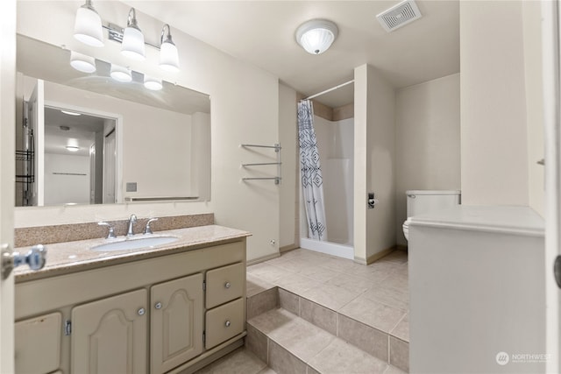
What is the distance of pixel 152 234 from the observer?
5.06ft

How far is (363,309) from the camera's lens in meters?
1.53

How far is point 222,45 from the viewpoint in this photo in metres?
2.02

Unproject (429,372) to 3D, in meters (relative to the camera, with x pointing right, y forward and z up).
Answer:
(0.41, 0.62, -0.51)

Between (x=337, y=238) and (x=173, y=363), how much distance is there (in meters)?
2.54

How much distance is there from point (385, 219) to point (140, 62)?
2888mm

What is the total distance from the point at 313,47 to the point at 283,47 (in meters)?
0.34

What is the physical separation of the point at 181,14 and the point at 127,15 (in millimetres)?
363

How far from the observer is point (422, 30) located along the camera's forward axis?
1820 millimetres

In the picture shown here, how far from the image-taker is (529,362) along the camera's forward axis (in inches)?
19.8

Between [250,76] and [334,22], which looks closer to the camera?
[334,22]

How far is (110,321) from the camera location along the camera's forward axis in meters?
1.04

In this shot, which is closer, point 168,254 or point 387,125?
point 168,254

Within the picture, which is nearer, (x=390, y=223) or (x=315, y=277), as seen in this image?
(x=315, y=277)

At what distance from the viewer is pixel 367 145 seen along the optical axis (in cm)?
242

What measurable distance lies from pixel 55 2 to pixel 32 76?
465 millimetres

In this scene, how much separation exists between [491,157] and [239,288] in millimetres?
1619

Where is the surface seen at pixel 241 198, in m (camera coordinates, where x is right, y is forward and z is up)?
(-0.39, 2.24, -0.11)

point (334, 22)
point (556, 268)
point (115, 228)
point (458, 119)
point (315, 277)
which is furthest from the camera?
point (458, 119)

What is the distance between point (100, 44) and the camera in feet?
4.53

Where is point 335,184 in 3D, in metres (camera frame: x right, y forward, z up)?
(0.82, 3.36, 0.04)

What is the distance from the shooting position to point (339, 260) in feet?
8.36

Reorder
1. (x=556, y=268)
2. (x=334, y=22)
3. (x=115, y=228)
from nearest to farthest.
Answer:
1. (x=556, y=268)
2. (x=115, y=228)
3. (x=334, y=22)
